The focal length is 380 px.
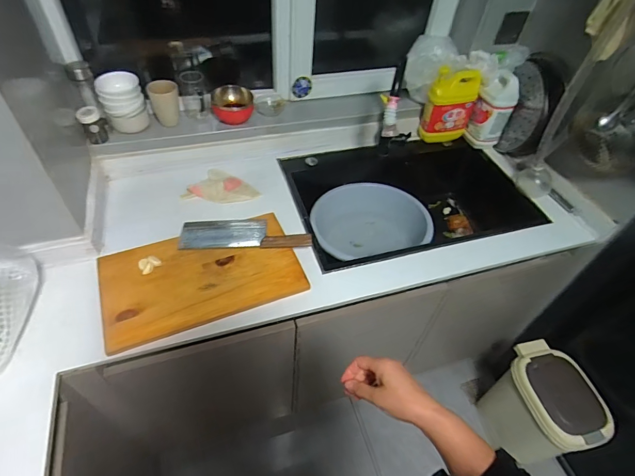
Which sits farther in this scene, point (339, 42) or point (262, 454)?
point (262, 454)

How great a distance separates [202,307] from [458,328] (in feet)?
3.77

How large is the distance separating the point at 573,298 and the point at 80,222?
134.6cm

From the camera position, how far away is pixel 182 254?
0.86 meters

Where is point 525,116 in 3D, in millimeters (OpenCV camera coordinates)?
(583, -340, 1061)

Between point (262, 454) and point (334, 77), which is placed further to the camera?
point (262, 454)

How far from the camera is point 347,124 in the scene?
47.04 inches

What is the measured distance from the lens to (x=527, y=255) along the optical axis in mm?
1173

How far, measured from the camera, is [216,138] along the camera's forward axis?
1133 mm

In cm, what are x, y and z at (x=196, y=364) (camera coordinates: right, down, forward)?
(-44.5, 46.6, 139.4)

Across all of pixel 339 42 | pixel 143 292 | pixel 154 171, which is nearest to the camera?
pixel 143 292

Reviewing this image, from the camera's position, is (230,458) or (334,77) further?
(230,458)

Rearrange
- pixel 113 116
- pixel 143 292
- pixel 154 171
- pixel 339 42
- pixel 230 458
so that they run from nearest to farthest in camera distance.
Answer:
pixel 143 292
pixel 113 116
pixel 154 171
pixel 339 42
pixel 230 458

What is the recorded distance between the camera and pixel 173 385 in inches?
53.08

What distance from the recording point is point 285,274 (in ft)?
2.77

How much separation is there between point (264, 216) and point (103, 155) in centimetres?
45.7

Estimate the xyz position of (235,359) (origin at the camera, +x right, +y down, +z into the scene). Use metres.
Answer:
(-0.307, 0.456, 1.423)

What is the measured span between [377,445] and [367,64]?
1271 mm

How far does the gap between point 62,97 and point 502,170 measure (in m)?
1.20

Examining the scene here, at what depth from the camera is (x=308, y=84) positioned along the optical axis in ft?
3.74

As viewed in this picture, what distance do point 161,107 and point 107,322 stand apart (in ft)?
1.90

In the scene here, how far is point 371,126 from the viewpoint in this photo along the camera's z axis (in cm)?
117.7

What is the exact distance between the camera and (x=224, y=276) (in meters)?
0.83
